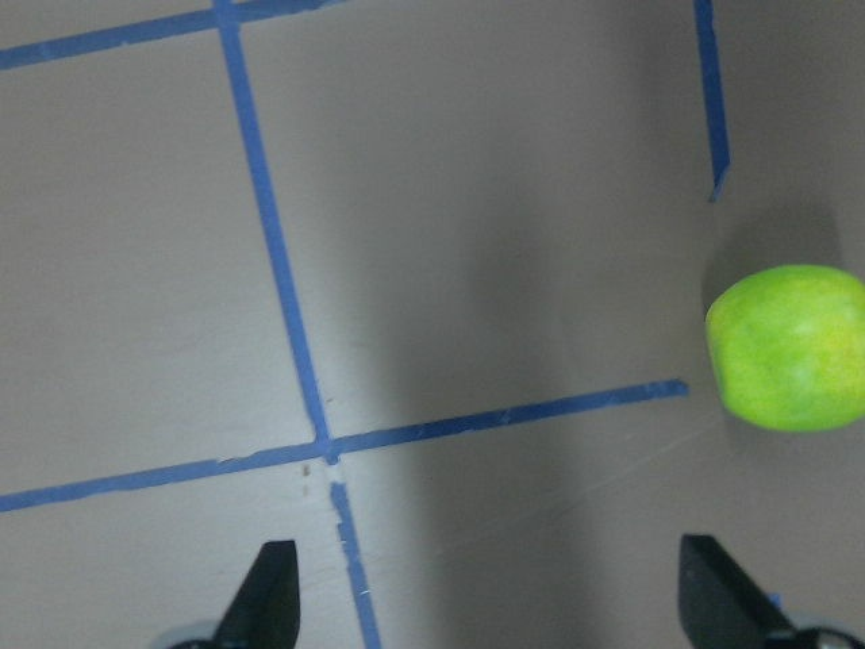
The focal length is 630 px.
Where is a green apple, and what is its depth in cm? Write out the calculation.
Pixel: (785, 330)
Edges: (785, 267), (785, 430)
Size in pixels = 430 - 267 = 163 px
True size ≈ 8.0 cm
Distance = focal length × true size / size in pixels = 630 × 8.0 / 163 = 30.9 cm
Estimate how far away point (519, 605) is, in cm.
37.3
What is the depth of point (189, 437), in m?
0.359
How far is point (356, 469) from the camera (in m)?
0.361
